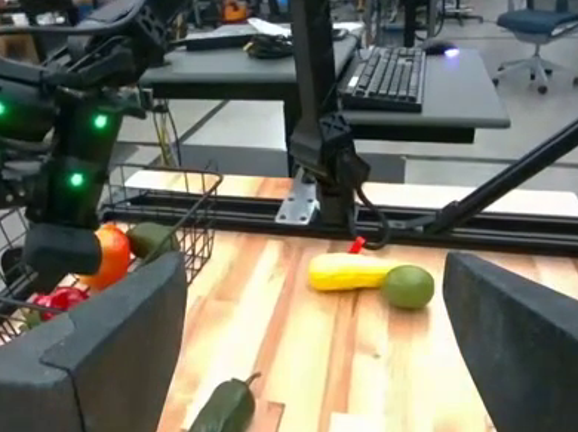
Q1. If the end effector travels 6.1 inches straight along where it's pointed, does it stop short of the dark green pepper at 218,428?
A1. Yes.

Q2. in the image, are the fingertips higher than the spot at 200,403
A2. Yes.

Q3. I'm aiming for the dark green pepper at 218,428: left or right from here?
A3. It's left for the dark green pepper at 218,428.

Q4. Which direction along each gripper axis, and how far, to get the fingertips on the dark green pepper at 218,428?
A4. Go 2.2 inches to the left, 10.4 inches down and 8.1 inches forward.

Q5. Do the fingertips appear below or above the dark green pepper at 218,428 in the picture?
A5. In the picture, the fingertips are above the dark green pepper at 218,428.

